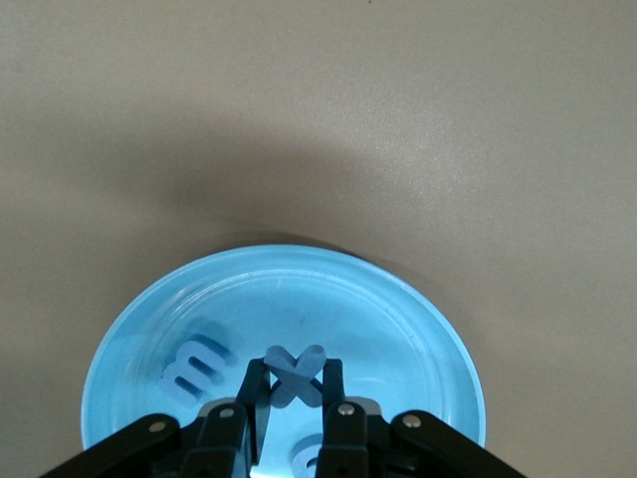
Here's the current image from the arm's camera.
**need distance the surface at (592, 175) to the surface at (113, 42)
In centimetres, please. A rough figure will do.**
23cm

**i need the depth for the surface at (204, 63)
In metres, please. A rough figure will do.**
0.18m

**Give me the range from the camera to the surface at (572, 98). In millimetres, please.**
178mm

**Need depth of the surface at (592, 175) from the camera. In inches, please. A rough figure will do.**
7in

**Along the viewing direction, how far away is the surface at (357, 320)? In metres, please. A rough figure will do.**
0.20m

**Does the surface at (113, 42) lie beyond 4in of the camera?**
yep

